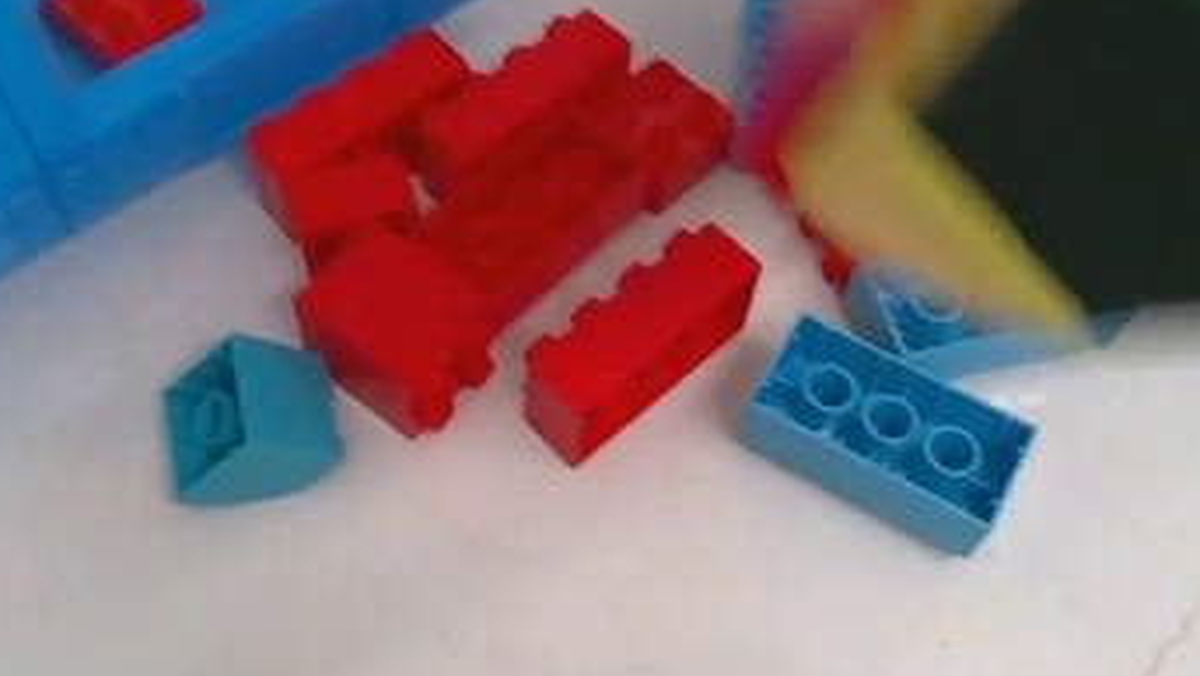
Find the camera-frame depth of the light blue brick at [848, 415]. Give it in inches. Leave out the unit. 13.4
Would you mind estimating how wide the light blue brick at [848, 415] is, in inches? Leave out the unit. 1.4
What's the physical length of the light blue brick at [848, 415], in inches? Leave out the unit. 2.5
